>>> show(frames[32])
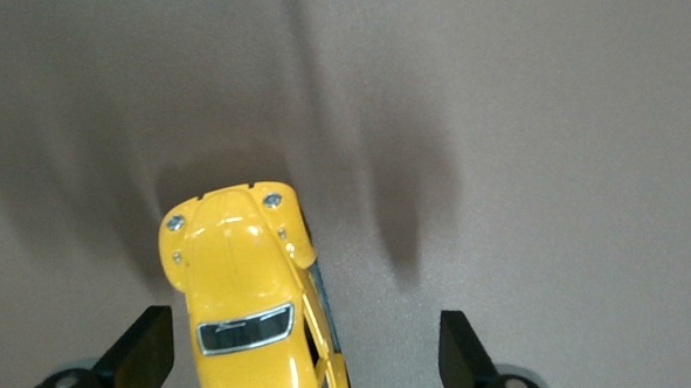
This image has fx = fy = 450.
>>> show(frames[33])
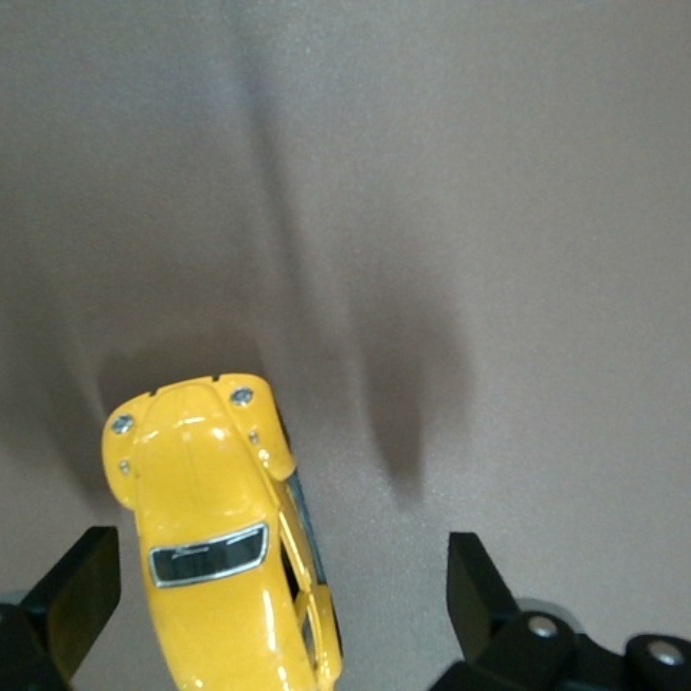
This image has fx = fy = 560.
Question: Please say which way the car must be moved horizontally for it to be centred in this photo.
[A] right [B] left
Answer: A

